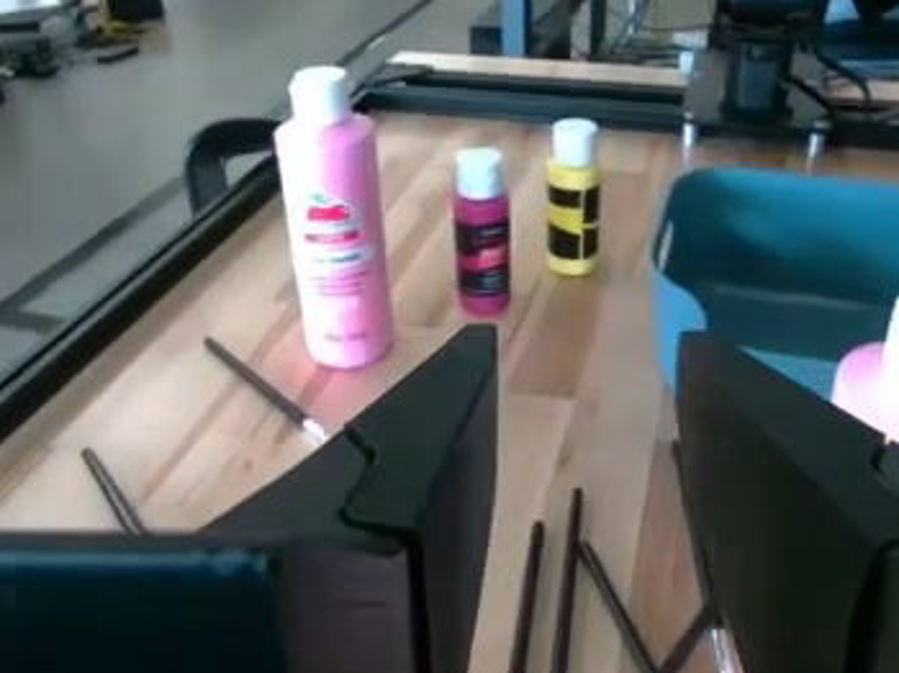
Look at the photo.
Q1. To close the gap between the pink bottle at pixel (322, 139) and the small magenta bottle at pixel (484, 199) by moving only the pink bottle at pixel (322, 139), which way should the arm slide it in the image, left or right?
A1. Right.

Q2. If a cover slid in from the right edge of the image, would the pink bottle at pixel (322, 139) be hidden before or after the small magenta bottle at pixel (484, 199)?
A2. After.

